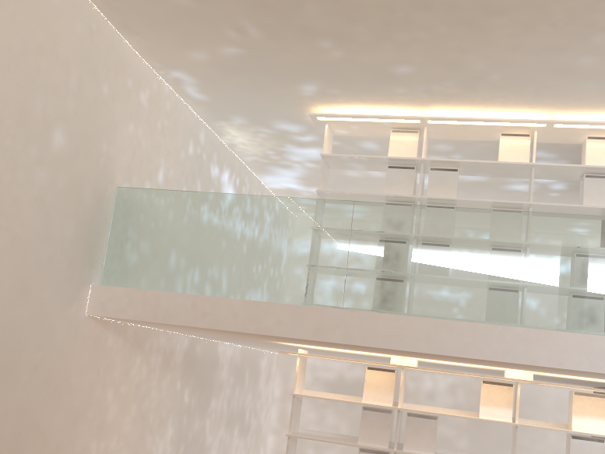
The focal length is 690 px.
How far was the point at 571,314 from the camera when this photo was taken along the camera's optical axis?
169 inches

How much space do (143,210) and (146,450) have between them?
2.29 metres

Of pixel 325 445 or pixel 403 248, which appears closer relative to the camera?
pixel 403 248

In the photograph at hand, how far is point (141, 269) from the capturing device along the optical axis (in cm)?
503

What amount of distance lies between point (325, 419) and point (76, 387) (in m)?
5.37

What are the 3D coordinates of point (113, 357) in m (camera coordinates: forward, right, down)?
(5.35, -1.48, 1.02)

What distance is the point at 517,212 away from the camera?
4.52m

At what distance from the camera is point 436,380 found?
9.42 meters

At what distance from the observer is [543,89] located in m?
5.19

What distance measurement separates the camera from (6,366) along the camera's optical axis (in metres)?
4.11

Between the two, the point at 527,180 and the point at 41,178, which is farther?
the point at 527,180

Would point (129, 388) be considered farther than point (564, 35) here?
Yes

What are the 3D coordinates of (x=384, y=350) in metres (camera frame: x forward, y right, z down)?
(4.74, 0.56, 0.85)

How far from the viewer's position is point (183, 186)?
6.43 metres

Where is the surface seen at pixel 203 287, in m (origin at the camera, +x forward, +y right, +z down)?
(4.89, -0.70, 0.43)

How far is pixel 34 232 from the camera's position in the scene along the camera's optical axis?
14.1 ft

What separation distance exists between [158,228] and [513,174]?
3018mm

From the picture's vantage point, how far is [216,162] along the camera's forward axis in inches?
283

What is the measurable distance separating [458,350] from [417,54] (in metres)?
2.07

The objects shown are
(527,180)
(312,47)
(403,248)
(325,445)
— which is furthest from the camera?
(325,445)

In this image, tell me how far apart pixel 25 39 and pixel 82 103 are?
2.26 ft

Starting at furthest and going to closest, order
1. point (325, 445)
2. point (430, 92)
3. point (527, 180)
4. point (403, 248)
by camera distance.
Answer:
1. point (325, 445)
2. point (527, 180)
3. point (430, 92)
4. point (403, 248)

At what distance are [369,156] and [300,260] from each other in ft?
5.05
